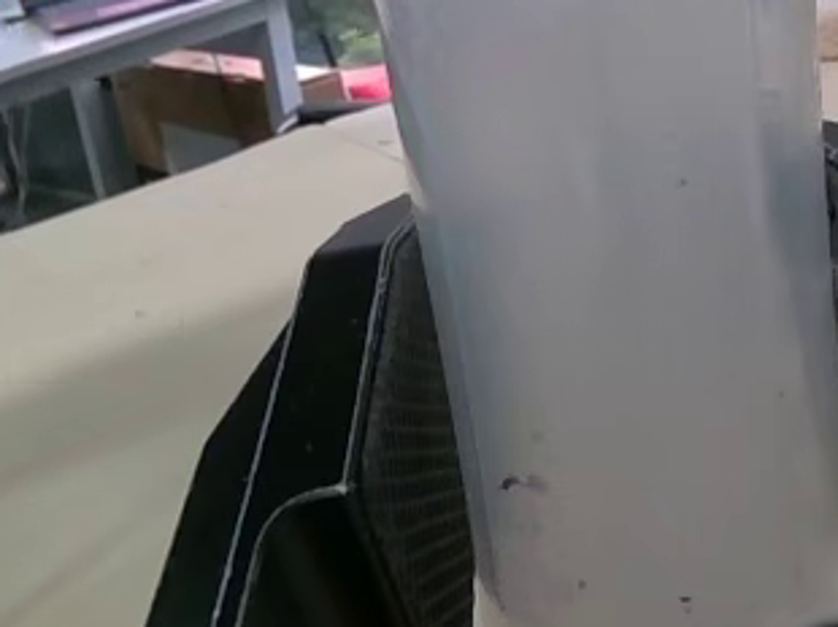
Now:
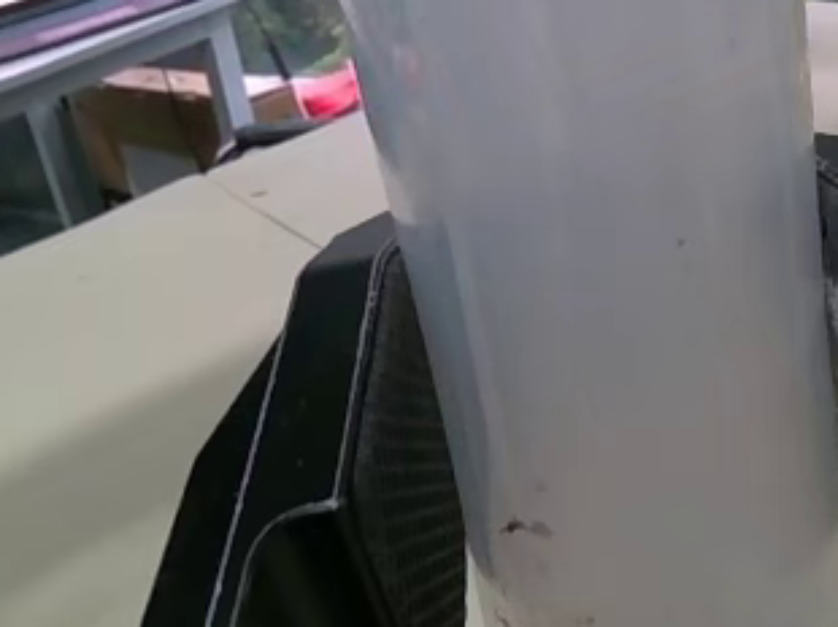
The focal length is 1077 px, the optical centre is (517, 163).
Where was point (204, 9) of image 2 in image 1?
out of view
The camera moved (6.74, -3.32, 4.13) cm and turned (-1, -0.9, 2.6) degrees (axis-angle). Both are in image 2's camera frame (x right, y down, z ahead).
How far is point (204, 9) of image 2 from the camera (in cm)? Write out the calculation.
In image 1: out of view, so can't triangulate
Depth ≈ 119.1 cm
